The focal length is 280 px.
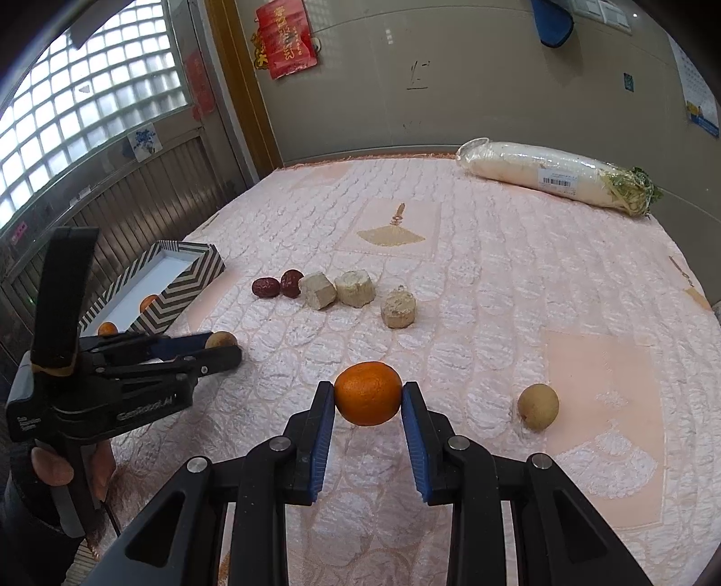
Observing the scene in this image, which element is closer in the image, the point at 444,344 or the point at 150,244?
the point at 444,344

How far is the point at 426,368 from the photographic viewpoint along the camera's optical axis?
17.0 centimetres

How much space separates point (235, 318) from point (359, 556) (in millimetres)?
216

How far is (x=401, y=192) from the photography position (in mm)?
366

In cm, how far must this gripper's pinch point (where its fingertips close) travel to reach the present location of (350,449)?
3.8

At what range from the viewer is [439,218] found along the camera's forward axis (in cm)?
29.7

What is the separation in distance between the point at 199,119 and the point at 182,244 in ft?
1.59

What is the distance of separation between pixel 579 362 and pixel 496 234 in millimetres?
164

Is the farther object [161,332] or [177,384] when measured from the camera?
[161,332]

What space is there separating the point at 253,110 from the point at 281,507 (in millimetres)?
920

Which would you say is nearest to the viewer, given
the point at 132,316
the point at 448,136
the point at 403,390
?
the point at 403,390

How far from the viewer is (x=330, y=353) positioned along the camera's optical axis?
0.19 m

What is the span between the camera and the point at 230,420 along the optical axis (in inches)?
6.55

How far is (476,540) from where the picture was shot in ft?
0.14

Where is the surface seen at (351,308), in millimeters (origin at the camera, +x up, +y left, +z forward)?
(10, 9, 221)

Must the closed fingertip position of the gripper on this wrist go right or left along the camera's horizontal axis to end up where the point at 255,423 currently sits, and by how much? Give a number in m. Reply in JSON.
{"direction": "left", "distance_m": 0.070}

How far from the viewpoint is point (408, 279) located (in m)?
0.23

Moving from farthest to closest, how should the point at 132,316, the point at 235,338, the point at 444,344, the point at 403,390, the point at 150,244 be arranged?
the point at 150,244 > the point at 132,316 > the point at 235,338 > the point at 444,344 > the point at 403,390

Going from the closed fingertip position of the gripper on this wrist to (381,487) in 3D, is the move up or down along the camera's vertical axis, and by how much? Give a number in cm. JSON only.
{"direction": "down", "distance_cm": 4.9}

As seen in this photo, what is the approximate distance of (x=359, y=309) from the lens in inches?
8.59

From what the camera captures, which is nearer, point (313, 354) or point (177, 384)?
point (177, 384)

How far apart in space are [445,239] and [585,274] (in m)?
0.15

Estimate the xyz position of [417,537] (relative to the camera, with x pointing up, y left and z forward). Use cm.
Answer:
(-10.4, -2.7, 10.1)

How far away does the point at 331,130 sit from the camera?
650mm

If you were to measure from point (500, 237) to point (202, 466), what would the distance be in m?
0.30

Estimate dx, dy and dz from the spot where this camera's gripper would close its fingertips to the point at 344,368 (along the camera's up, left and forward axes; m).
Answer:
(0.005, 0.013, 0.052)

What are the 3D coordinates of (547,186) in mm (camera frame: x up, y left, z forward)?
(187, -258, 290)
